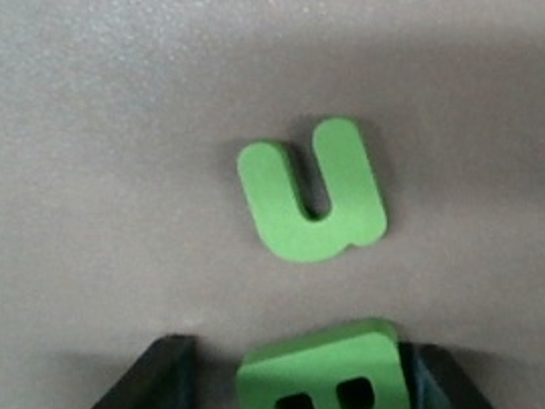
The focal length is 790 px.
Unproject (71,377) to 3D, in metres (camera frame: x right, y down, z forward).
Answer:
(-0.039, 0.034, 0.166)

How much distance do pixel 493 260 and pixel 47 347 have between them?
3.52 inches

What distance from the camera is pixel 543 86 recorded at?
142mm

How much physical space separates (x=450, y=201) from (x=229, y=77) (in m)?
0.05

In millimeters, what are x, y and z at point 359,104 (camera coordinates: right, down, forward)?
(17, -19, 148)

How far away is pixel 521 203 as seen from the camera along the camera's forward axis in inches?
5.75

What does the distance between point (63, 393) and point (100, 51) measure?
2.70 inches

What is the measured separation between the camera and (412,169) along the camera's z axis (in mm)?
148

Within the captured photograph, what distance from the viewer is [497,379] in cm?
15.3

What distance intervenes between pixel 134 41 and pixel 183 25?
0.40 inches

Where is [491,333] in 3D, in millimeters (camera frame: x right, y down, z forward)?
(42, 25, 151)

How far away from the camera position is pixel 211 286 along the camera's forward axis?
15.8cm

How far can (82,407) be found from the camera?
167 millimetres

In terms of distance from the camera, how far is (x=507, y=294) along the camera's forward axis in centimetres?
15.0

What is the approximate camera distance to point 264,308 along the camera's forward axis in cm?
15.7

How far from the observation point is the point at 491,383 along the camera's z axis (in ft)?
0.50

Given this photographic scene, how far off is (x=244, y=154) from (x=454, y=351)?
0.06 m

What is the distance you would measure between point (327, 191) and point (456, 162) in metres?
0.03
